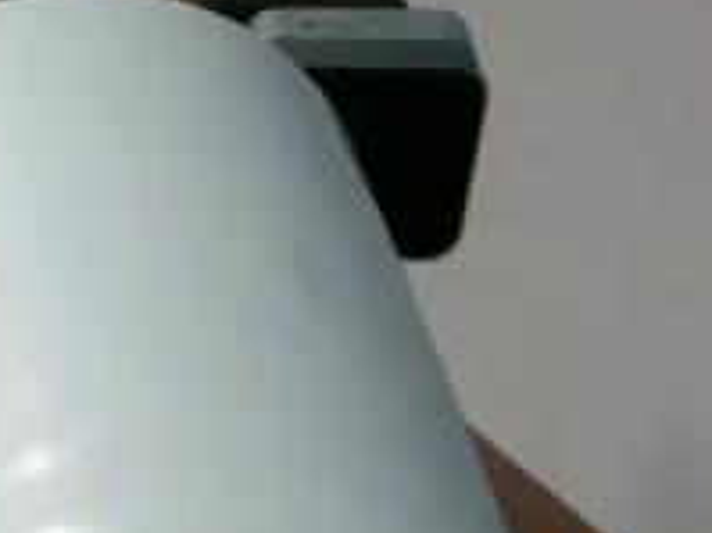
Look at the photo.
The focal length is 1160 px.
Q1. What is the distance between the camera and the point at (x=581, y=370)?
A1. About 687 millimeters.

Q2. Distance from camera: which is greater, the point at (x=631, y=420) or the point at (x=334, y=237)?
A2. The point at (x=631, y=420).

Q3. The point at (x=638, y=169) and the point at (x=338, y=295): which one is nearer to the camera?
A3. The point at (x=338, y=295).

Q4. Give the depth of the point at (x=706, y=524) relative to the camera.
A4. About 619 millimeters.

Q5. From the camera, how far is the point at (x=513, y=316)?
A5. About 736 millimeters.

